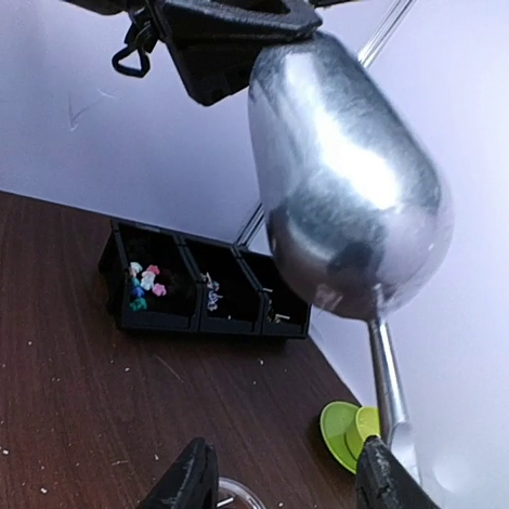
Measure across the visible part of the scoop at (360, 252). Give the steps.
Real size ≈ 5.2 cm
Edge pixels: (297, 292), (450, 196)
Apparent size = √((450 − 297)² + (292 − 196)²) = 181 px
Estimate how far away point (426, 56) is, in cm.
68.7
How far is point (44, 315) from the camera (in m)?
0.40
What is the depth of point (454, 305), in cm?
58.3
